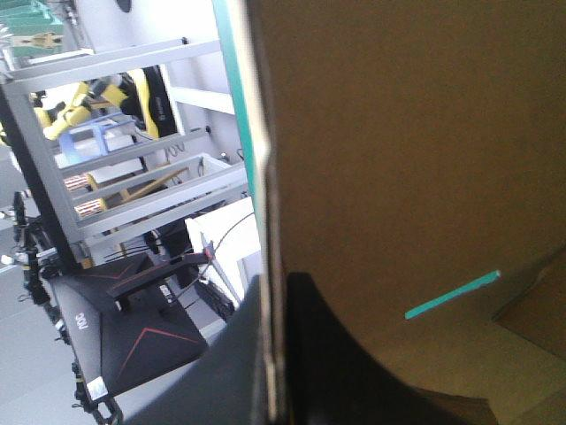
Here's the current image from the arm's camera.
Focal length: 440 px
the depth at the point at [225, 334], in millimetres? 86 millimetres
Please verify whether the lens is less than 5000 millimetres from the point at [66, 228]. yes
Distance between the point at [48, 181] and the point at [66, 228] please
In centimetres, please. 34.8 centimetres
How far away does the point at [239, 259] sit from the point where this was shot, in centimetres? 237.0 centimetres
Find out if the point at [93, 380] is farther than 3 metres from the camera no
